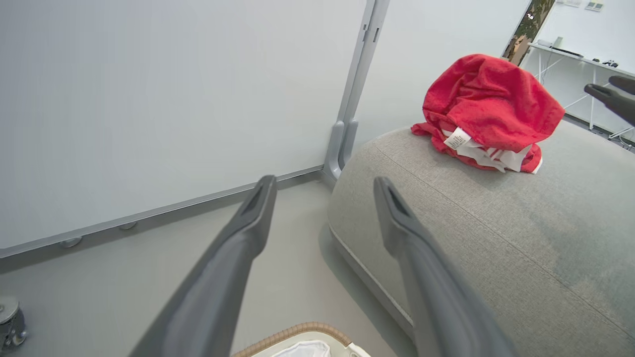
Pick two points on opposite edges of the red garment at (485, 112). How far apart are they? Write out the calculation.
Actual size ≈ 17.7 cm
Endpoints: (432, 85), (540, 141)
Size in pixels = √((540 - 432)² + (141 - 85)²) = 122 px
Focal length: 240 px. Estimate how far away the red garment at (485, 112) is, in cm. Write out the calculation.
Distance = focal length × actual size / size in pixels = 240 × 17.7 / 122 = 34.8 cm
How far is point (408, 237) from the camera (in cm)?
7.3
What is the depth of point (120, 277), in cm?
46.5
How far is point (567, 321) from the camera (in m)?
0.251
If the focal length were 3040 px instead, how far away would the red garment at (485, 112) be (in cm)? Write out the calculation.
Distance = focal length × actual size / size in pixels = 3040 × 17.7 / 122 = 441.0 cm
